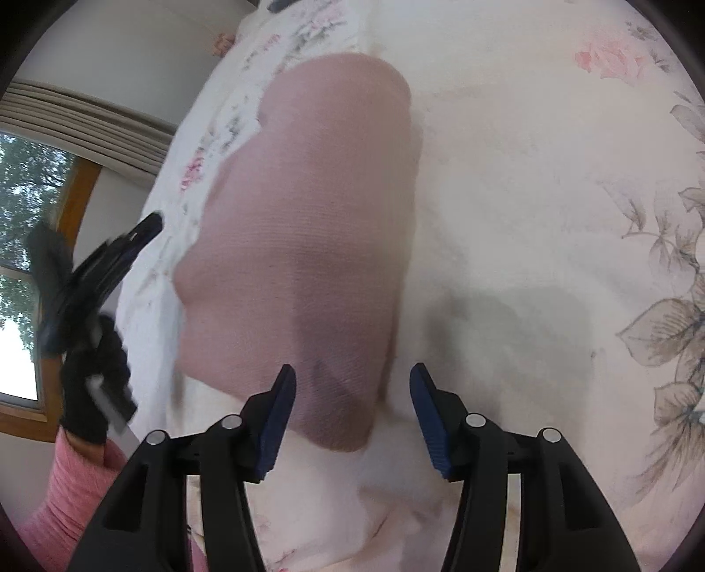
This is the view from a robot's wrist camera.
How far is the spot at pixel 417,439 from me, looking through this camera?
=> ~12.6 cm
Is the spot at pixel 344,78 in front of the spot at pixel 206,139, as seen from the camera?
=> yep
Camera distance of the spot at pixel 538,201?
=> ~11.2 cm
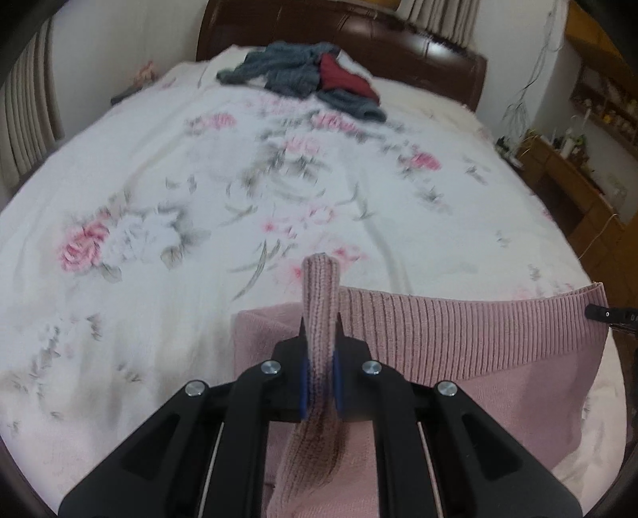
How far is the floral bed near 199,199 from me, looking through this camera?
=> ~31.7 cm
Is the spot at pixel 118,203 in front of the spot at pixel 444,156, as seen from the camera?
=> yep
Camera distance of the spot at pixel 387,225?
=> ~36.9 cm
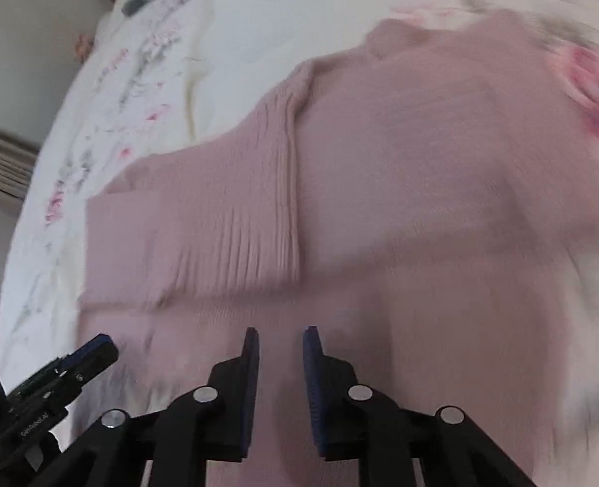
How far is the spot at pixel 186,235 from me, looking through this camera?
=> ~23.9 cm
Is the spot at pixel 401,295 in front of the spot at pixel 220,158, as seen from the camera?
=> yep
Camera distance of the spot at pixel 217,471?
=> ~14.6 cm
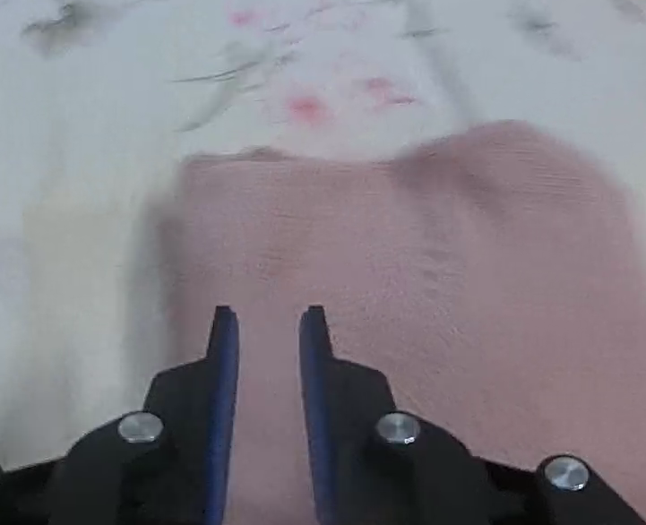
How far is the spot at pixel 472,228 from me, looking through this camera?
=> ~23.4 cm
Is the dusty-pink knit garment near 408,249 in front of the spot at pixel 641,55, as seen from the camera?
=> yep
Camera distance of the spot at pixel 146,136?
=> ~25.1 cm
